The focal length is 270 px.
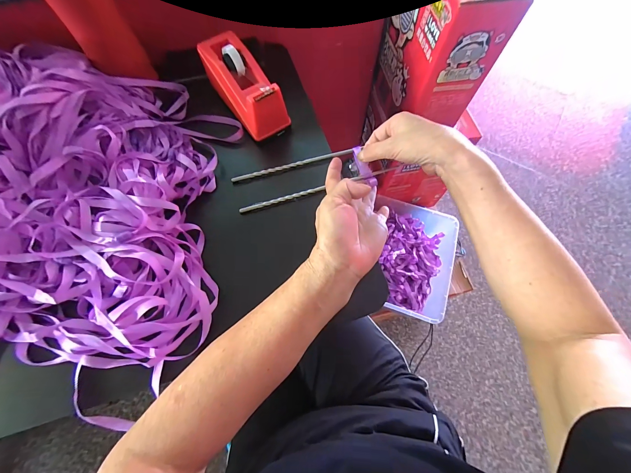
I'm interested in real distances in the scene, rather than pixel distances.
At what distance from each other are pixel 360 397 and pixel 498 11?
1.893 feet

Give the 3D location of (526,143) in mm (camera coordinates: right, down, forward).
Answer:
(1125, -496, 1429)

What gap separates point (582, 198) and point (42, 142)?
6.025ft

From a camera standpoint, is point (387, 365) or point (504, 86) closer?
point (387, 365)

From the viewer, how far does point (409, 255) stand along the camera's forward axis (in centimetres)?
71.8

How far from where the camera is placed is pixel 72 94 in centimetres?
33.0

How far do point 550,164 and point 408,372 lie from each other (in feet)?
4.845

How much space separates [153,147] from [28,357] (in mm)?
278

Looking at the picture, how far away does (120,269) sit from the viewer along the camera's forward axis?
0.292 metres

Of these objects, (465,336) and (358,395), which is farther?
(465,336)

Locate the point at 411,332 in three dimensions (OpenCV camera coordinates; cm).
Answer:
(36.1, 36.1, 100.7)

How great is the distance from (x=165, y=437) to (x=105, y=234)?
21.4 centimetres

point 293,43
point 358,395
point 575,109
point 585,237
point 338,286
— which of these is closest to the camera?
point 338,286

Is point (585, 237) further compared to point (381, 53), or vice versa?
point (585, 237)

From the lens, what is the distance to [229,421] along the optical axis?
22.8 cm

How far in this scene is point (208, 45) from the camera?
0.383 meters

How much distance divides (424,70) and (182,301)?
492 millimetres

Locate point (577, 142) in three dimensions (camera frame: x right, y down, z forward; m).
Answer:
(1.414, -0.508, 1.450)

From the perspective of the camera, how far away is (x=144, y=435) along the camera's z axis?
0.674ft

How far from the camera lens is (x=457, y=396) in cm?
92.7

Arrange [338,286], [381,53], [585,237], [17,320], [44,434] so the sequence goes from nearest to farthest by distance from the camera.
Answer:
[338,286] → [17,320] → [381,53] → [44,434] → [585,237]

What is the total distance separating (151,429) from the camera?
0.680 feet

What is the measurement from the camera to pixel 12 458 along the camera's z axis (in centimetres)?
87.7
